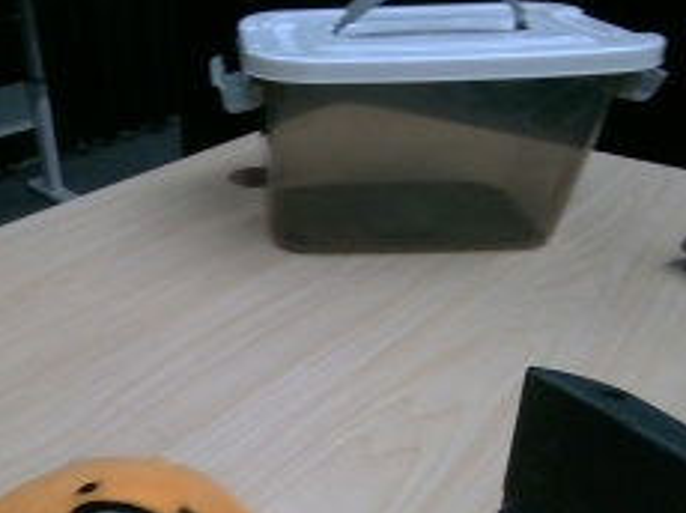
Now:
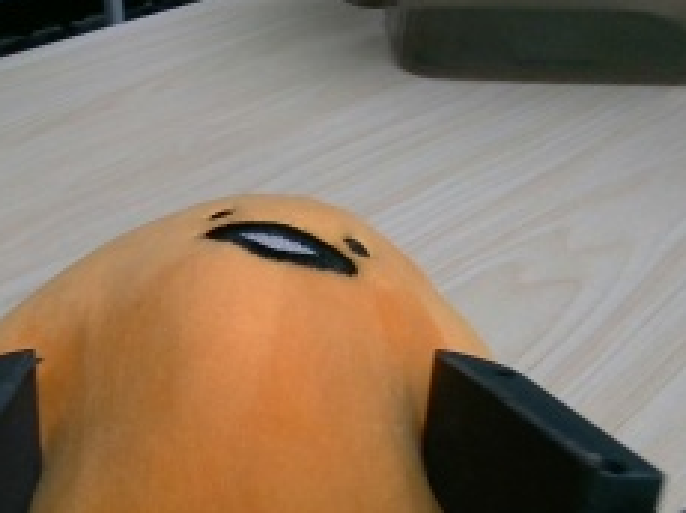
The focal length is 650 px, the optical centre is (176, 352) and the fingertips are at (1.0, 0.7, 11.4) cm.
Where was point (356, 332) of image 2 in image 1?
out of view
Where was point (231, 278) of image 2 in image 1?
out of view
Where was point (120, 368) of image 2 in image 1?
out of view
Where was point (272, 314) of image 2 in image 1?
out of view
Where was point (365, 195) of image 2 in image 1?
[244, 376]
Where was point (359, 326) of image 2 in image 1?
out of view
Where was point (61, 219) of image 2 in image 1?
out of view
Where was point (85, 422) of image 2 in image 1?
out of view
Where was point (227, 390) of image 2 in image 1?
out of view
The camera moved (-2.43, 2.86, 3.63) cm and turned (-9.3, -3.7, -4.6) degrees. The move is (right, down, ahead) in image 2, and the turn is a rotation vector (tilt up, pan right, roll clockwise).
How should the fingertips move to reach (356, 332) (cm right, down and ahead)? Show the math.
In image 1: out of view, so can't triangulate
Depth by eye ≈ 10.5 cm
Right of the camera = (x − centre x) × depth / focal length = (356 − 176) × 10.5 / 650 = 2.9 cm
Down from the camera = (y − centre y) × depth / focal length = (332 − 352) × 10.5 / 650 = -0.3 cm
From the fingertips = (right, down, depth) − fingertips = (2.9, -0.3, 10.5) − (1.0, 0.7, 11.4) = (1.9, -1.0, -0.9) cm
If I closed now, would that point be between the fingertips? maybe
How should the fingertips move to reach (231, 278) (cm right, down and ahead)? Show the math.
In image 1: out of view, so can't triangulate
Depth by eye ≈ 10.3 cm
Right of the camera = (x − centre x) × depth / focal length = (231 − 176) × 10.3 / 650 = 0.9 cm
Down from the camera = (y − centre y) × depth / focal length = (278 − 352) × 10.3 / 650 = -1.2 cm
From the fingertips = (right, down, depth) − fingertips = (0.9, -1.2, 10.3) − (1.0, 0.7, 11.4) = (-0.1, -1.9, -1.1) cm
If I closed now, would that point be between the fingertips? no
